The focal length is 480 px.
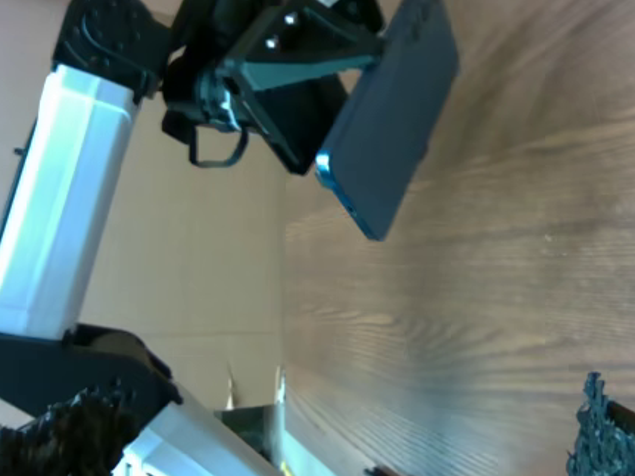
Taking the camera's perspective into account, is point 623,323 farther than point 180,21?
No

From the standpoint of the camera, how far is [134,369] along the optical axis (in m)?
0.335

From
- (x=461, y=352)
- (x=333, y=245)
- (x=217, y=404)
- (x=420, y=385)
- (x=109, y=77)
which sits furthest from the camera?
(x=217, y=404)

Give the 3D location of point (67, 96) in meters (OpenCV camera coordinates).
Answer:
(-0.164, -0.093, 0.326)

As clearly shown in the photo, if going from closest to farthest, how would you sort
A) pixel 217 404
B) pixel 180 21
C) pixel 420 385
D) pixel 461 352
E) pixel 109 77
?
pixel 109 77
pixel 180 21
pixel 461 352
pixel 420 385
pixel 217 404

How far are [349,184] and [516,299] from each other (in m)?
0.241

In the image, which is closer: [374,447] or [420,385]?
[420,385]

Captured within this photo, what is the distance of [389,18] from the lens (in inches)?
25.12

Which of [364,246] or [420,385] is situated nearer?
[420,385]

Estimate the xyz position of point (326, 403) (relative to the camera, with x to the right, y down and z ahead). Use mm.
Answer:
(16, 276, 794)

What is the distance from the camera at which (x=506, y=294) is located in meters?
0.422

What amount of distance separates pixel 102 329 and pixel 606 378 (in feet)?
1.283

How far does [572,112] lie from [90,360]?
394 millimetres

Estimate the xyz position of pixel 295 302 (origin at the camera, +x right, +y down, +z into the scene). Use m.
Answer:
(-0.042, 0.129, 0.957)

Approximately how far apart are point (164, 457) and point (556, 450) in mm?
303

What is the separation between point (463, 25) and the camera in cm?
49.2

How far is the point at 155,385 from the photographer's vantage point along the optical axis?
341mm

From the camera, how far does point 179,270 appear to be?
3.179 ft

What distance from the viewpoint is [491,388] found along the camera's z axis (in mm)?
434

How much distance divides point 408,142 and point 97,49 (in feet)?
0.706

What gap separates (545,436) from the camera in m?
0.374

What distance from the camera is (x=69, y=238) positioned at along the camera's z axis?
33.3 cm

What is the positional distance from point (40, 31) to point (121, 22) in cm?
73.6
